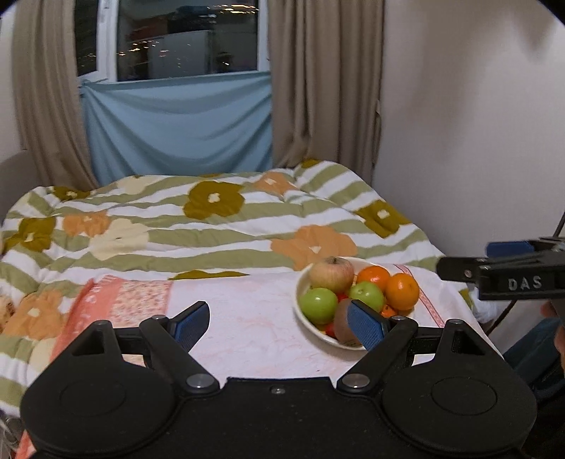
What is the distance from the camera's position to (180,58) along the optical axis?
3.775ft

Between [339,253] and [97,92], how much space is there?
1.578m

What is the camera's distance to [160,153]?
1.398m

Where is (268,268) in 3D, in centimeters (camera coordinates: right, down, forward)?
(-3.0, 6.8, 76.9)

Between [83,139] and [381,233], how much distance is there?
5.305ft

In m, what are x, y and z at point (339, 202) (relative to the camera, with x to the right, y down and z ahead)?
(0.275, -0.194, 1.152)

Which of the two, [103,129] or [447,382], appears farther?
[103,129]

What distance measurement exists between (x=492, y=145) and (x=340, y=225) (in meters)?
0.684

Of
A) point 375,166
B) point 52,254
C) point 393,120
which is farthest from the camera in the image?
point 375,166

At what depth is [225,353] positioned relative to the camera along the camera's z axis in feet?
1.127

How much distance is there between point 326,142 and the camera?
52.00 inches

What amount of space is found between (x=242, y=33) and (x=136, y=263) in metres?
1.365

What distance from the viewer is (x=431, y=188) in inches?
41.90

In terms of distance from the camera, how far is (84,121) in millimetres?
1120

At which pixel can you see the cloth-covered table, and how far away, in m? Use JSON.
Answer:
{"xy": [247, 318], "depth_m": 0.399}

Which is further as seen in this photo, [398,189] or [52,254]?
[398,189]

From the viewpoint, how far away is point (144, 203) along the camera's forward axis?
104.8cm

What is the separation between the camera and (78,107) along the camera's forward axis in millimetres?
997
